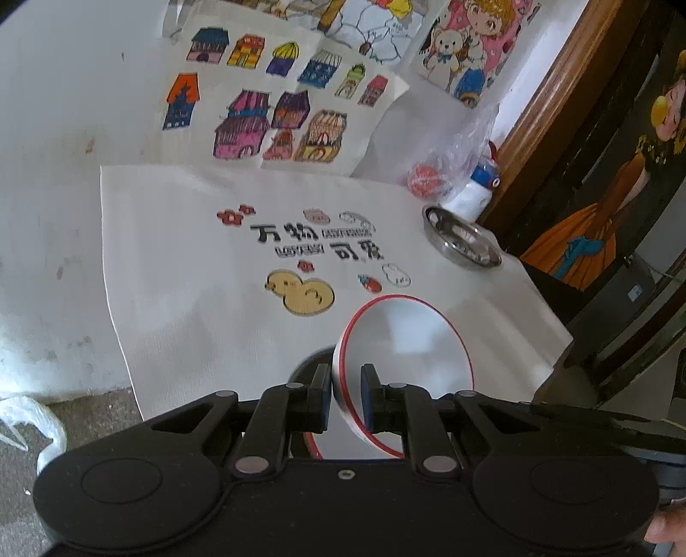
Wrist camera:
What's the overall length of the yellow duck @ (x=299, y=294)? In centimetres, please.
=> 7.0
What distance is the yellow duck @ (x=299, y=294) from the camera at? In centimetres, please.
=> 31.4
